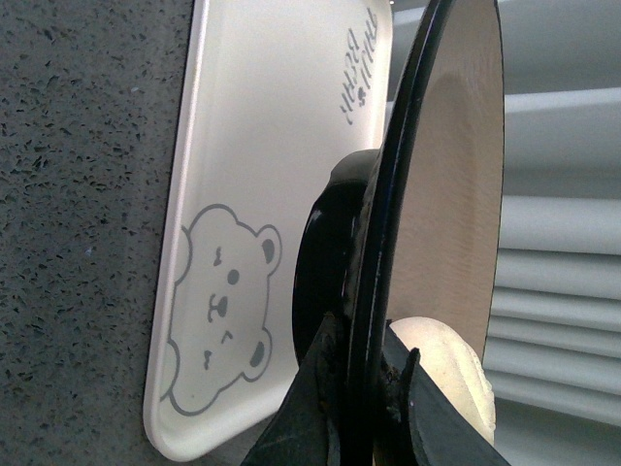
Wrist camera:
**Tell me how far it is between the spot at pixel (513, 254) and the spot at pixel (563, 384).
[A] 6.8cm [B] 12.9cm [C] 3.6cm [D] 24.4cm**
B

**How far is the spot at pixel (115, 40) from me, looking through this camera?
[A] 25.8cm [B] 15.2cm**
B

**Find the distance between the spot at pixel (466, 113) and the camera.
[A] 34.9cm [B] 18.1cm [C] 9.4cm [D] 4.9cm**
B

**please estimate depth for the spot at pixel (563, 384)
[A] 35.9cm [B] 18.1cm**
A

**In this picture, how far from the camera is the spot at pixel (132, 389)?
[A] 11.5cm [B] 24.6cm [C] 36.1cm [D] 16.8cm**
D

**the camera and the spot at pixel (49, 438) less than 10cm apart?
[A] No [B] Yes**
A

